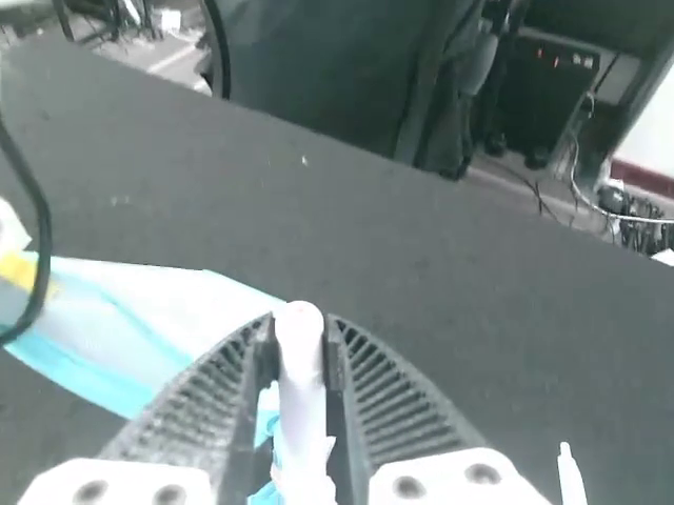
**Question:** Which is further off, point (469, 396) or point (39, 207)?
**Answer:** Point (39, 207).

**Question:** Which is further off, point (342, 147) or point (333, 228)?
**Answer:** Point (342, 147).

**Question:** Which is further off, point (596, 265) or point (481, 375)?
**Answer:** Point (596, 265).

**Question:** depth of point (180, 39)
(Unit: m)
**Answer:** 2.050 m.

**Question:** How far is point (180, 39) located from point (481, 375) (m)?
**Answer:** 2.136 m.

